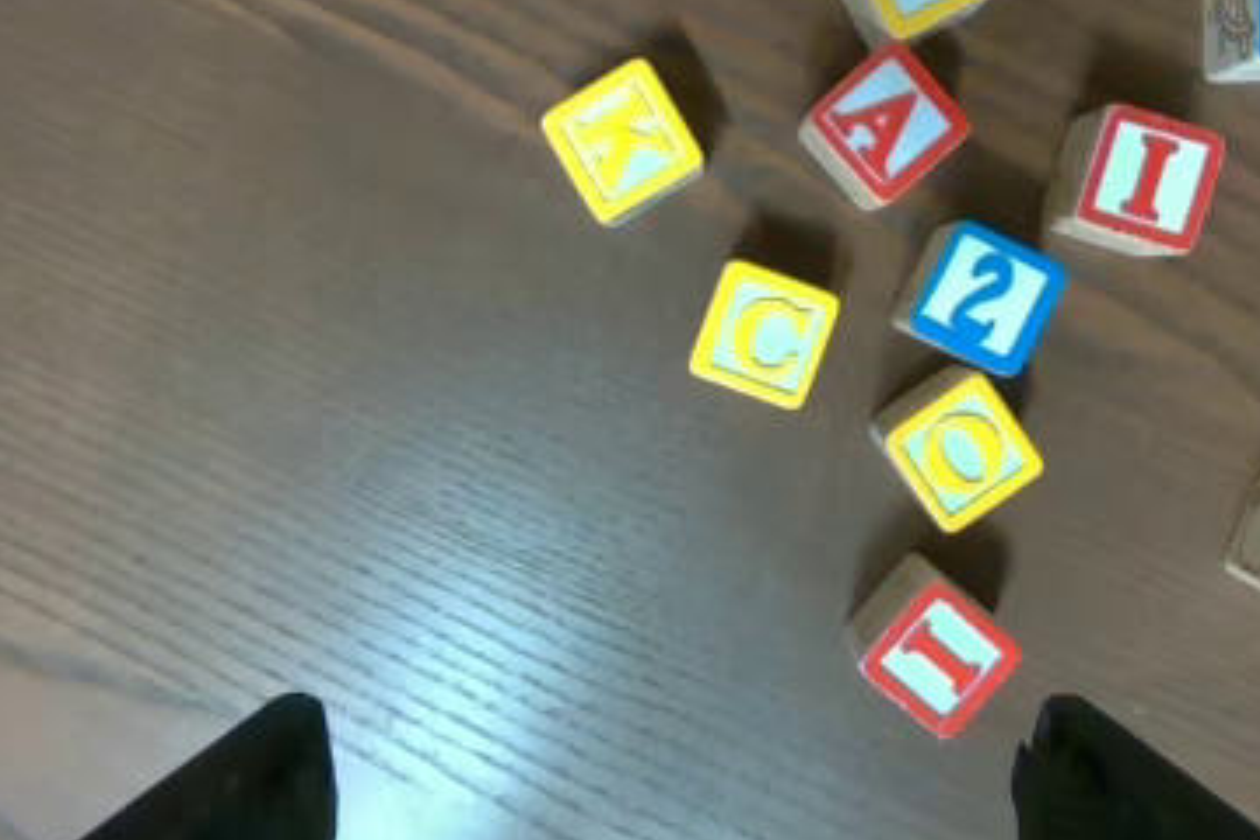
**A mislabeled point sits on the blue-lettered cube at (981, 295) although it was supposed to mark the yellow block at (624, 145). Is the mistake an offset to the left or right?**
right

**Does nudging the yellow block at (624, 145) on its left side, as the camera sees it, move it closer or farther, relative to the blue-lettered cube at (981, 295)?**
closer

**With y growing downward, would a filter keeping objects whose y is smaller than the y of the yellow block at (624, 145) keep the blue-lettered cube at (981, 295)?**
no

